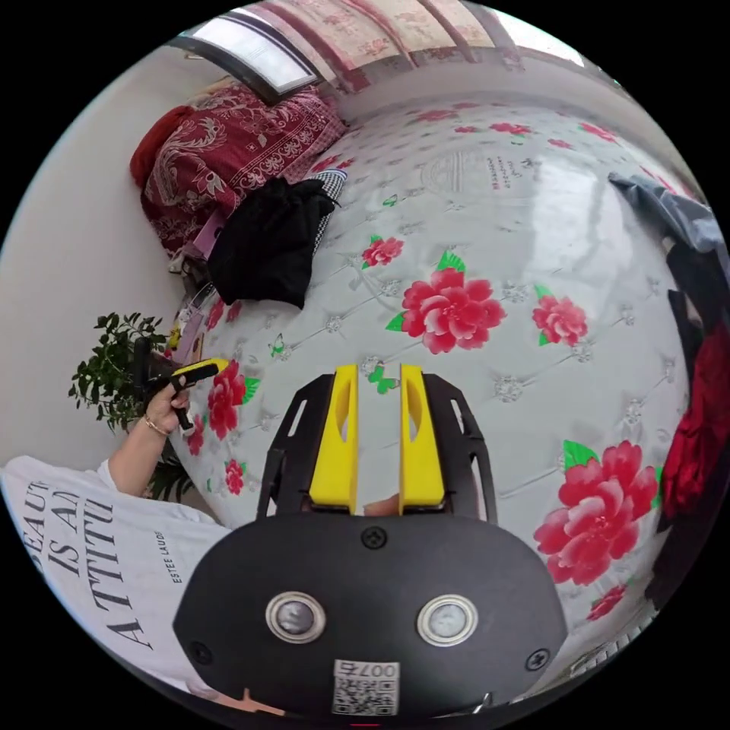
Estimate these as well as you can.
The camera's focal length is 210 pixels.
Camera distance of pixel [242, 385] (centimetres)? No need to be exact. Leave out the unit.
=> 42
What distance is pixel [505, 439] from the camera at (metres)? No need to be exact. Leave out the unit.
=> 0.19
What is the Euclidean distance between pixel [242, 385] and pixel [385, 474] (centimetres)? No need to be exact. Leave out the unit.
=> 35
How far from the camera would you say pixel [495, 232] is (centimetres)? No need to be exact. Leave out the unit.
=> 25
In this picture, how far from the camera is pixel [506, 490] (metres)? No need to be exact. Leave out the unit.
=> 0.17
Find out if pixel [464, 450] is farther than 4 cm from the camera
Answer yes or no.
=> Yes.
